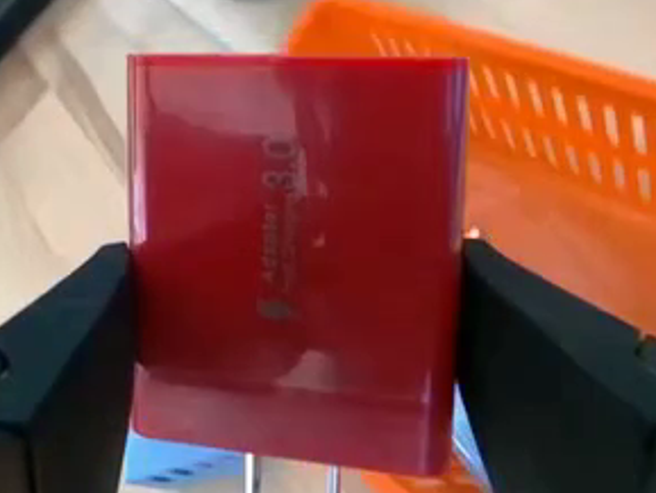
Moving the orange bin seen at column 643, row 157 toward the red block seen at column 298, row 237: is that a move to the left or to the right in this view? Return JSON. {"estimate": "left"}
Is the red block seen at column 298, row 237 over 3 centimetres across? Return JSON. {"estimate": true}
hey, quick one: if someone slid the red block seen at column 298, row 237 over to the orange bin seen at column 643, row 157, would it be getting closer to the camera or farther from it? Return JSON. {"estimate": "farther"}
